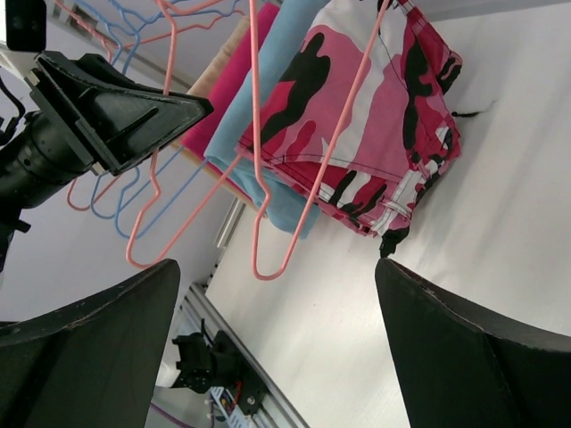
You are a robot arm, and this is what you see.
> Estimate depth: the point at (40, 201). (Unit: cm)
Around 32.1 cm.
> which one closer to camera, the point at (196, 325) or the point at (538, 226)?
The point at (538, 226).
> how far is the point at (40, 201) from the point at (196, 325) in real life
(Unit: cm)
Around 60.9 cm.
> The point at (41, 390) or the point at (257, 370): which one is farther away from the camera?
The point at (257, 370).
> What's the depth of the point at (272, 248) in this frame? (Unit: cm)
Around 74.5 cm.
